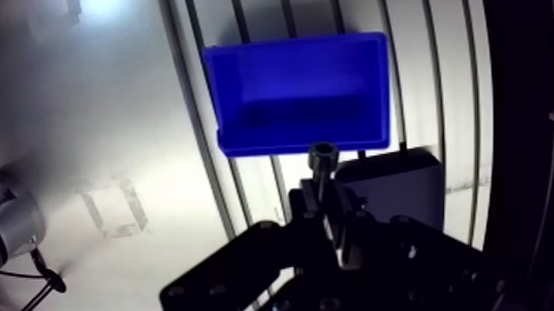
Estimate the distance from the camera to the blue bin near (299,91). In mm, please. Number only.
347
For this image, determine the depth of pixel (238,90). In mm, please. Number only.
347
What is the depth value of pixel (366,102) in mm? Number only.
339
